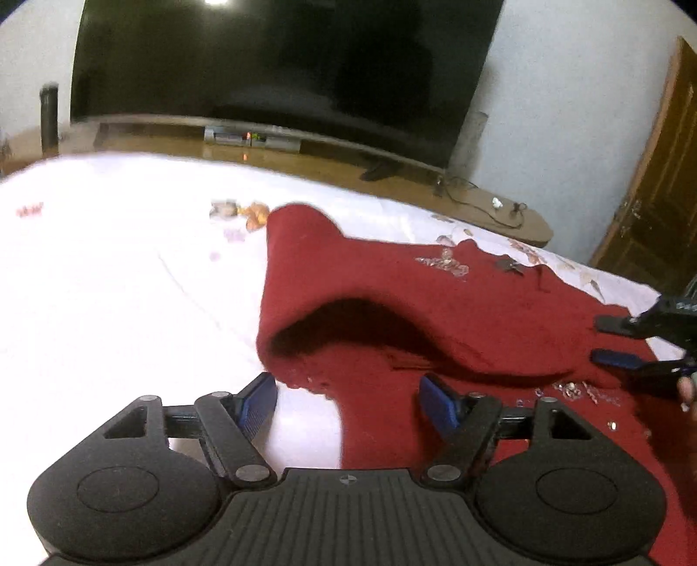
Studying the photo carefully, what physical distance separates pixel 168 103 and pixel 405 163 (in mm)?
667

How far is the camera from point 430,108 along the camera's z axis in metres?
0.711

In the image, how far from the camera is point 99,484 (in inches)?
1.78

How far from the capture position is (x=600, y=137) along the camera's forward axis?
92.2cm

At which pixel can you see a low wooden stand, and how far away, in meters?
[327,170], 0.743 meters

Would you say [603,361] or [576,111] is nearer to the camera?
[603,361]

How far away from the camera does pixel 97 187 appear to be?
255 mm

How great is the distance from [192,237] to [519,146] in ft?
3.925

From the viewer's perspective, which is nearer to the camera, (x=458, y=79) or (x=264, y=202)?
(x=264, y=202)

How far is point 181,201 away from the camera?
279 millimetres

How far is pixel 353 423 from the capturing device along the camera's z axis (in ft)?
0.492

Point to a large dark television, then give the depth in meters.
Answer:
[283, 65], 0.623 meters

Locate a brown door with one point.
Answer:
[662,183]

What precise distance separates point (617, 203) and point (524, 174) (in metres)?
0.585

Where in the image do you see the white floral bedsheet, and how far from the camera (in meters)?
(109, 283), 0.172 meters

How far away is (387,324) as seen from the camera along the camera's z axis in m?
0.186

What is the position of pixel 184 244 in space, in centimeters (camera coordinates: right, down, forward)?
(-12.9, -4.8, 23.0)

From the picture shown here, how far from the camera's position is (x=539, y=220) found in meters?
1.018

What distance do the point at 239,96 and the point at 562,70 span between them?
1125mm

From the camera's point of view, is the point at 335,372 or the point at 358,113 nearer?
the point at 335,372

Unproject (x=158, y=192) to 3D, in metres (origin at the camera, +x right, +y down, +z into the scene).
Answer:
(-0.195, -0.116, 0.279)
